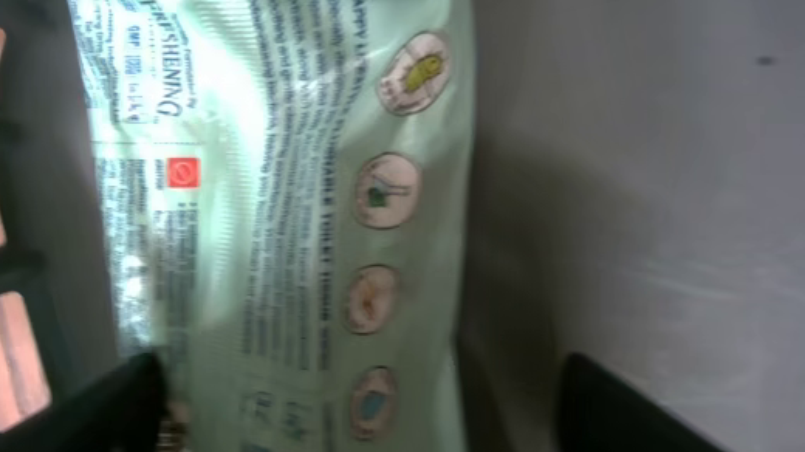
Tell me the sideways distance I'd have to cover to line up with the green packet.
Just about 1.0 cm to the left.
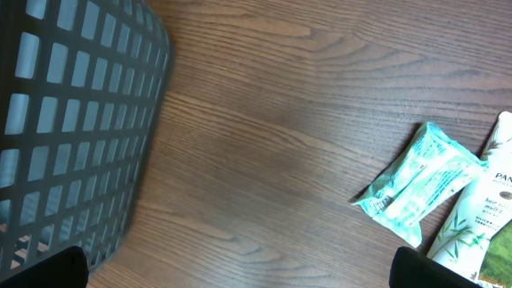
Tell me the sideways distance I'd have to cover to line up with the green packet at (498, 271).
Just about 28.1 cm to the right.
